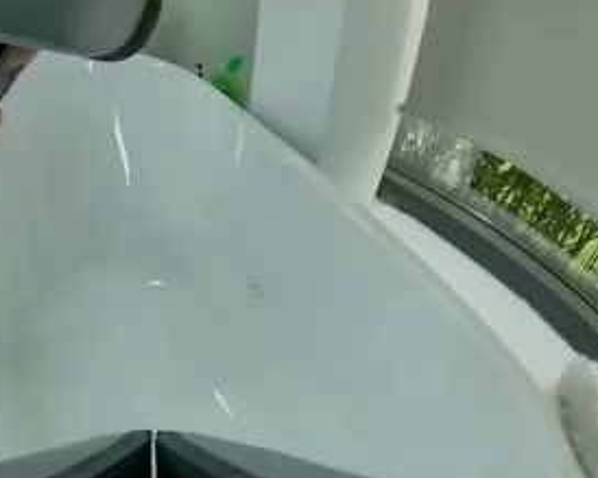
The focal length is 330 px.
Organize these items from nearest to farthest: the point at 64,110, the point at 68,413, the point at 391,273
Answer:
the point at 391,273 < the point at 68,413 < the point at 64,110

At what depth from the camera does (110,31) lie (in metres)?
0.059

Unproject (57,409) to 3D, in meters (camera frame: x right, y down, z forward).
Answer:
(-0.435, 0.339, 0.468)

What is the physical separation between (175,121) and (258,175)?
0.960ft

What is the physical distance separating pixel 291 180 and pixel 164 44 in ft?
3.308

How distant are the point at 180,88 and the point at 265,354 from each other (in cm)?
58.2

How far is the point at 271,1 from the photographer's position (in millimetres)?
536

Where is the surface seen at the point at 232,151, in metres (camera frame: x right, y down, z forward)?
(-0.110, -0.154, 0.570)

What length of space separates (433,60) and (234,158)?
37.2 cm

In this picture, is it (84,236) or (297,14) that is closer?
(297,14)

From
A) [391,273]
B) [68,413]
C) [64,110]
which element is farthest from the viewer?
[64,110]

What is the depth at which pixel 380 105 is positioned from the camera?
59.4 centimetres

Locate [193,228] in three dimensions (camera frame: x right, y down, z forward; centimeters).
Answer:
(-21.9, -2.5, 67.7)

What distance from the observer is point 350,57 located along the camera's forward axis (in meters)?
0.497

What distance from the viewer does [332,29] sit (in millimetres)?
474

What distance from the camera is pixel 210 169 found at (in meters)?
0.619

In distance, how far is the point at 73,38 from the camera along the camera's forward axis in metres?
0.054

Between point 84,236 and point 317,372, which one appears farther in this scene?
point 84,236

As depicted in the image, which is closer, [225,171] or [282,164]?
[282,164]

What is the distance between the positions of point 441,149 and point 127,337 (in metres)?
0.820

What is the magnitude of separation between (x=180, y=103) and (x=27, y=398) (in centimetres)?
70.9

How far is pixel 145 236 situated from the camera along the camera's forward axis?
0.732 meters

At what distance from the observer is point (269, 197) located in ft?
1.685
